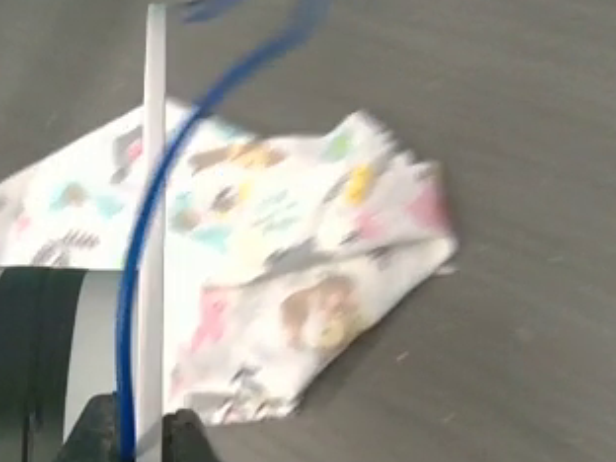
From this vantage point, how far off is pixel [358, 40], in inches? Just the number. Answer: 25.5
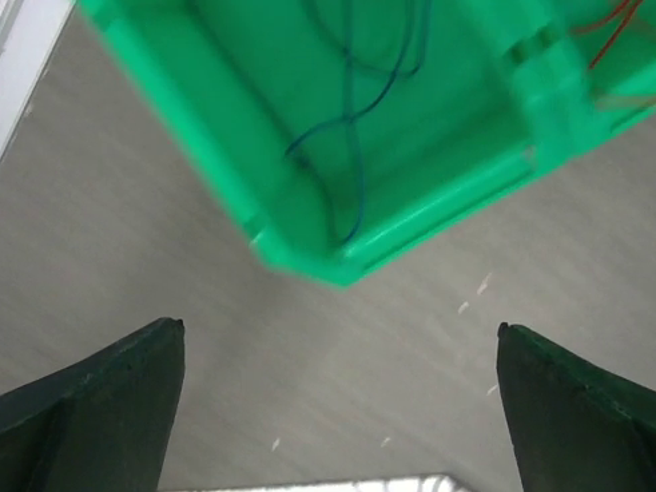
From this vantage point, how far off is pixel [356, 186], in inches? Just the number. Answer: 11.5
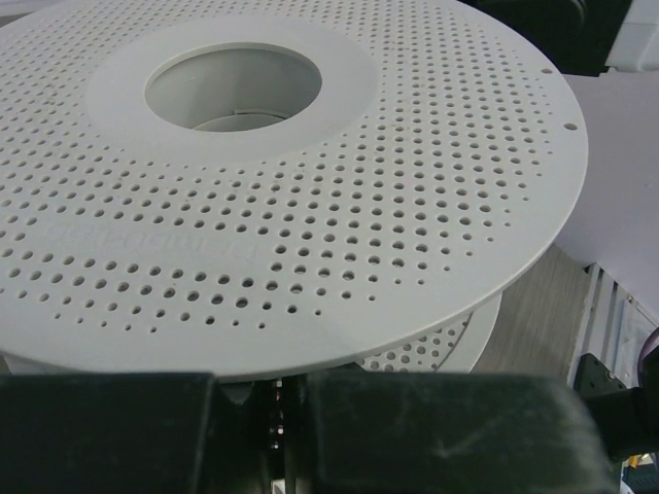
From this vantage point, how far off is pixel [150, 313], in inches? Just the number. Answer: 3.0
